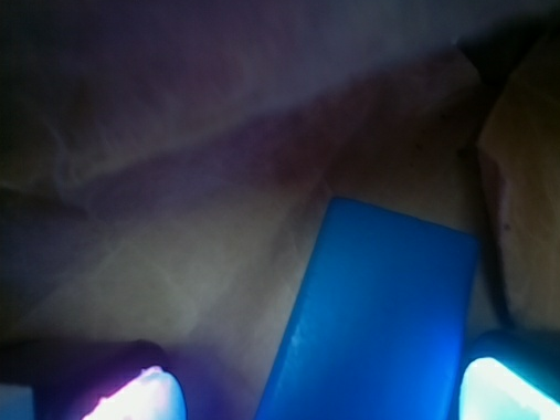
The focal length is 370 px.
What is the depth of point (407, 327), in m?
0.061
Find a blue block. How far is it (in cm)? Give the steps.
Location: (360, 356)
Edges: (280, 346), (451, 395)
Span in pixels = sqrt((451 - 280)^2 + (395 - 346)^2) = 178 px
Physical span: about 2.9 cm
Distance from the camera = focal length * physical span / span in pixels = 370 * 2.9 / 178 = 6.0 cm
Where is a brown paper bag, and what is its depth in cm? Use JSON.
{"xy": [196, 247], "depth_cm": 7.3}
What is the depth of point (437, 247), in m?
0.065
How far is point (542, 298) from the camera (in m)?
0.073
